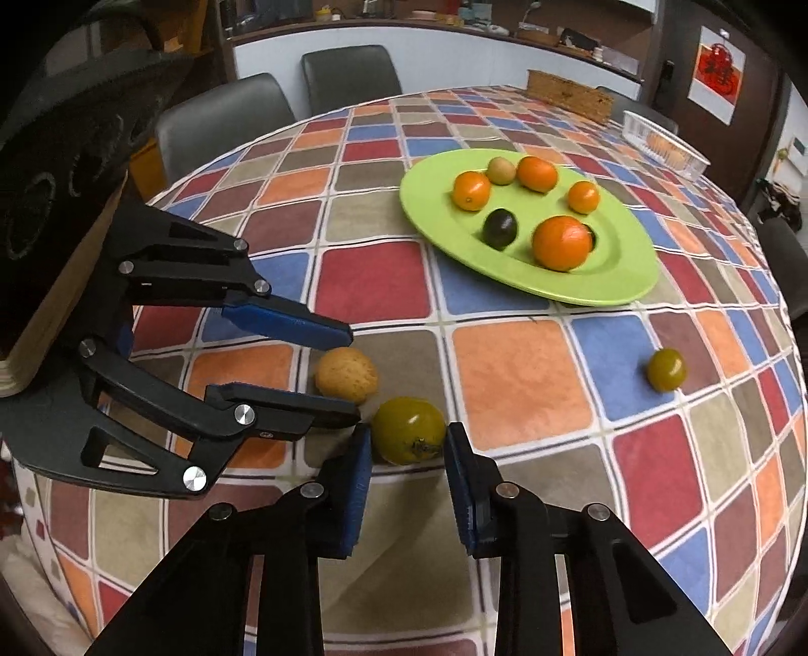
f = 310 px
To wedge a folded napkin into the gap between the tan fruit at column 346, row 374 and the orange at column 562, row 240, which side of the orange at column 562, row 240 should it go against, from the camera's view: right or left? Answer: Left.
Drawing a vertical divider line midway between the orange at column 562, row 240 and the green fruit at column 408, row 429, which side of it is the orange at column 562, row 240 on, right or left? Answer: Right.
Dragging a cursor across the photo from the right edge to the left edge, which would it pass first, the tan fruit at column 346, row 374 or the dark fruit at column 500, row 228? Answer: The dark fruit.
